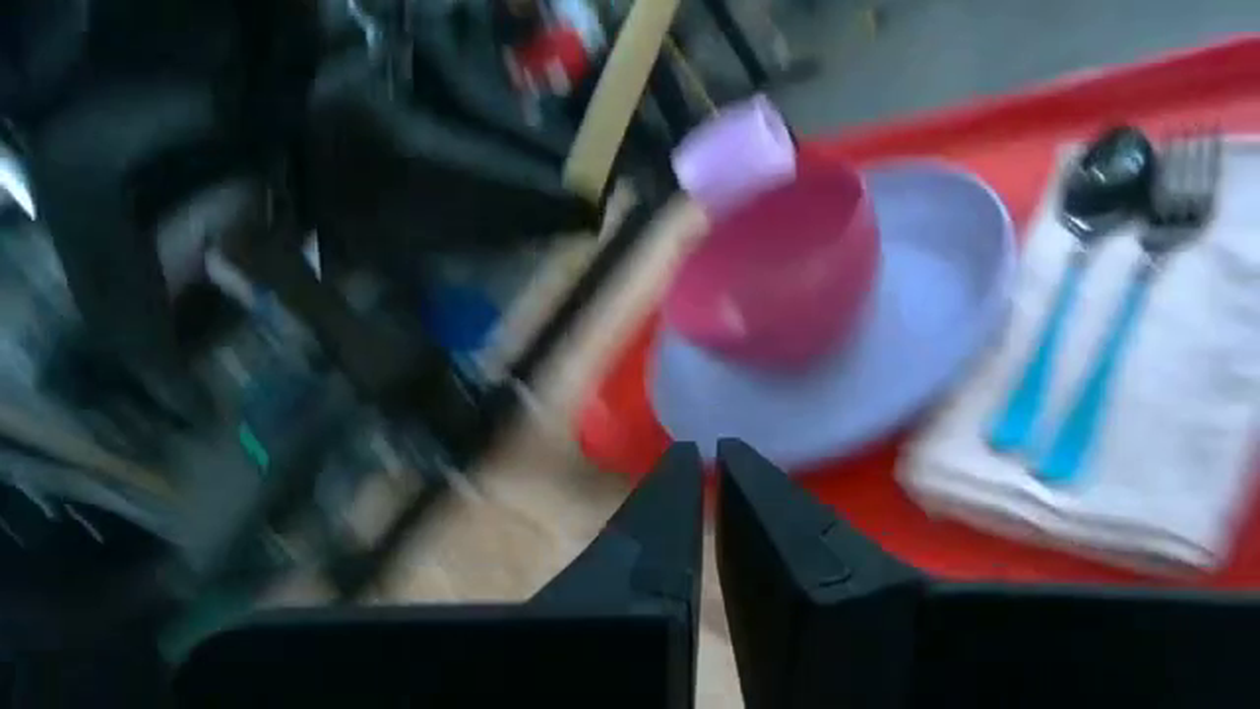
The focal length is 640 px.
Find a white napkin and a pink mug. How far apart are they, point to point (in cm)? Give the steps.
White napkin: pixel (1148, 511), depth ≈ 23.7 cm
Pink mug: pixel (737, 154), depth ≈ 50.5 cm
Offset across the image ≈ 24.6 cm
Depth offset = 50.5 - 23.7 = 26.8 cm
Straight-line distance = √(offset across the image² + depth offset²) = √(24.6² + 26.8²) = 36.4 cm
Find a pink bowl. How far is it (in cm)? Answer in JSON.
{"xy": [772, 286], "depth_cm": 45.3}
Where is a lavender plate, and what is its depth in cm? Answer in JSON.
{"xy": [812, 414], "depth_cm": 38.9}
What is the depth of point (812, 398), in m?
0.398
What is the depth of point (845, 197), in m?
0.398
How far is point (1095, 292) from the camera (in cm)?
31.9
